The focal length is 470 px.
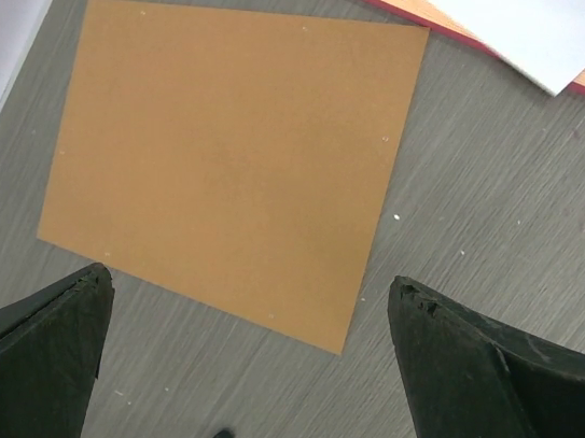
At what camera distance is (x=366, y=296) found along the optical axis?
1.413 ft

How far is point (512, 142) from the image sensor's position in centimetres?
39.6

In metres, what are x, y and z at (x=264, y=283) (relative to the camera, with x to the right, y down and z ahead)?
(-0.029, 0.064, 0.462)

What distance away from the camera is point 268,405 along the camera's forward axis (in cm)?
45.9

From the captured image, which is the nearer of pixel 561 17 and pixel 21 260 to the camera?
pixel 561 17

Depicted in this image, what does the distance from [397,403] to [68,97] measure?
0.505 metres

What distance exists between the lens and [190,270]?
49.1cm

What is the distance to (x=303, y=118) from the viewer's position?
0.454 meters

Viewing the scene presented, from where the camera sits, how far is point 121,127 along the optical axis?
0.527 meters

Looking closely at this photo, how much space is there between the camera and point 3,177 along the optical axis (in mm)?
594

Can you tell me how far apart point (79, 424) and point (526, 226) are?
370mm

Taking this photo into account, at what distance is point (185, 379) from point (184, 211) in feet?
0.594

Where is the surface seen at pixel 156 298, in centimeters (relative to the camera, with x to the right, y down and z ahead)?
(-15.2, 8.9, 50.7)

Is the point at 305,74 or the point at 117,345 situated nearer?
the point at 305,74

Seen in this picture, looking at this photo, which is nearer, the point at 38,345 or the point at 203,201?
the point at 38,345

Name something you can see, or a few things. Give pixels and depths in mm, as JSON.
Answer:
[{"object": "board", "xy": [234, 159], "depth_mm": 477}]

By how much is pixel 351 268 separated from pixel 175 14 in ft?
1.109

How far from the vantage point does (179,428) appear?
492 millimetres
